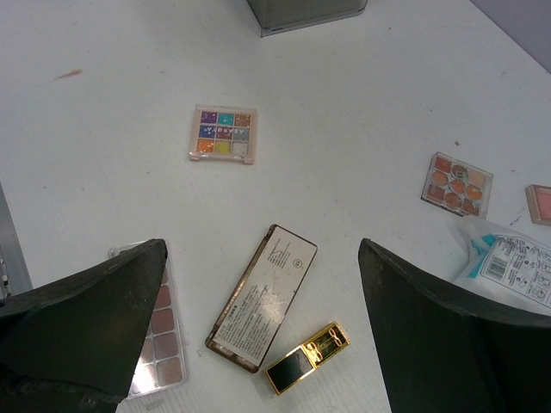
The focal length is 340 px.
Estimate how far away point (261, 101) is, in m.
0.413
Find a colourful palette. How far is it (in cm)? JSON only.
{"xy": [225, 131], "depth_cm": 38.5}
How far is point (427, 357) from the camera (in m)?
0.086
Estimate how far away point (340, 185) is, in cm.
37.4
